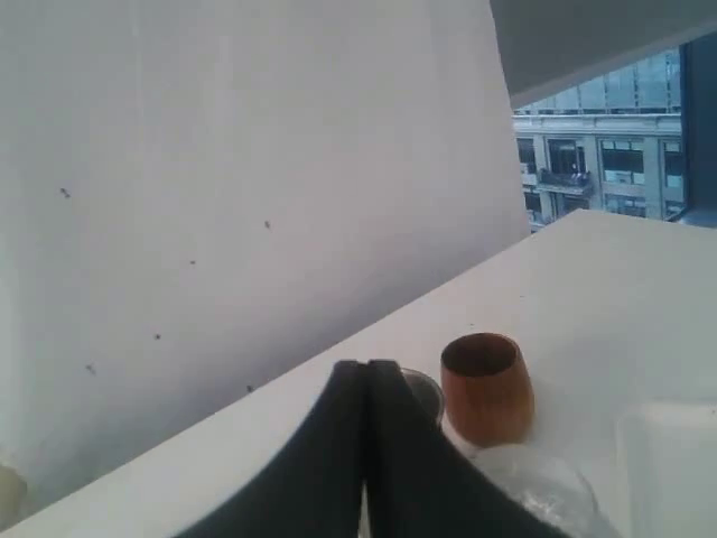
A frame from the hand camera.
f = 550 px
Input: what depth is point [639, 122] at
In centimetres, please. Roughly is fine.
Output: About 192 centimetres.
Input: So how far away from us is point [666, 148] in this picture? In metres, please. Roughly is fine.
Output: It's 1.89 metres away.
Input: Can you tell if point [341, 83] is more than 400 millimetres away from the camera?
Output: yes
